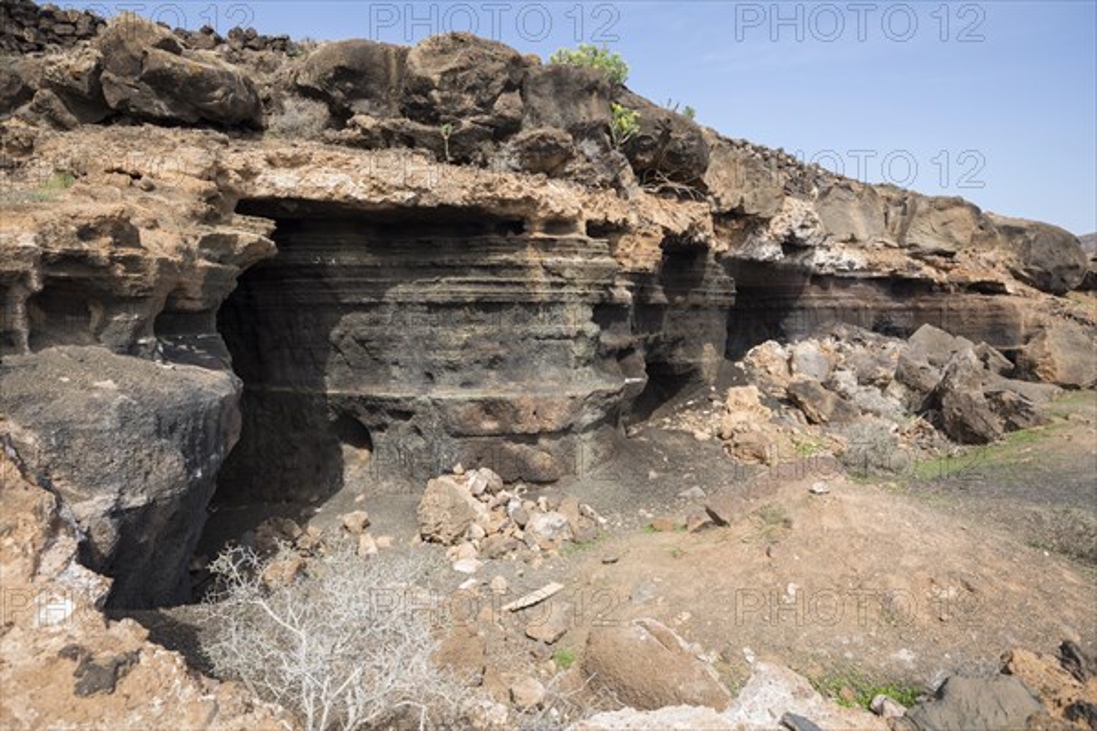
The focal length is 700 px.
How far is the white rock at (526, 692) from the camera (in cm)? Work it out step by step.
Edge pixels: (510, 692), (547, 692)
Real size: about 23.2 cm
Apparent size = 547 - 510 = 37 px
Distance = focal length * real size / apparent size = 700 * 23.2 / 37 = 438.9 cm
